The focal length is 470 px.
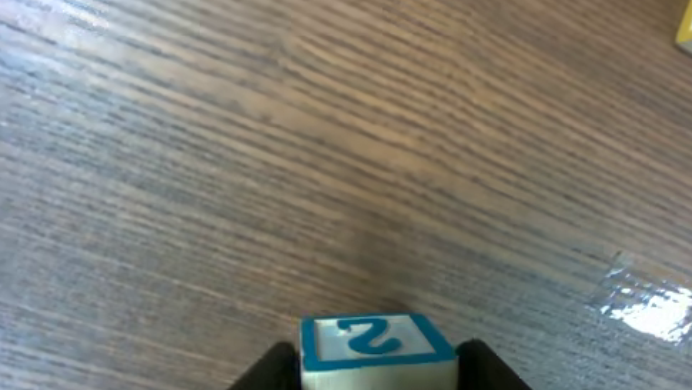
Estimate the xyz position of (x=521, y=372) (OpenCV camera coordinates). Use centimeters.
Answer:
(4.6, 4.7, 11.7)

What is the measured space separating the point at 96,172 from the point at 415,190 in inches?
2.80

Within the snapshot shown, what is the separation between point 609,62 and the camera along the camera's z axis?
116 mm

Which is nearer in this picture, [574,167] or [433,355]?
[433,355]

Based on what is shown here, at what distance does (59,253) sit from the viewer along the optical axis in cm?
10.4

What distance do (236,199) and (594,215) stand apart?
91 millimetres

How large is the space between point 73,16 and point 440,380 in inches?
4.12

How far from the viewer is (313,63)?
0.108 meters

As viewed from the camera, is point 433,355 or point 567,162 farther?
point 567,162

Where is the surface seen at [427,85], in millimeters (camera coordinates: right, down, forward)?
(20, -27, 111)

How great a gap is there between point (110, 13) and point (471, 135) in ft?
0.279

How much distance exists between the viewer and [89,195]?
4.10 inches

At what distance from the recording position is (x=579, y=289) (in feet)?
0.387

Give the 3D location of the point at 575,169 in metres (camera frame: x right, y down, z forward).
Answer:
(0.060, -0.007, 0.116)

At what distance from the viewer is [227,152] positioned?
0.350 ft

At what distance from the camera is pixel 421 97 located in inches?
4.37

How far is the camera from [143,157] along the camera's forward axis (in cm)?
10.5

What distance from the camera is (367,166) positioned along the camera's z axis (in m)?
0.110

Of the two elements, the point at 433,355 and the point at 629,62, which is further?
the point at 629,62

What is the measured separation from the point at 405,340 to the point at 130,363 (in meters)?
0.062

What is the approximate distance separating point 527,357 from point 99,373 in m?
0.103
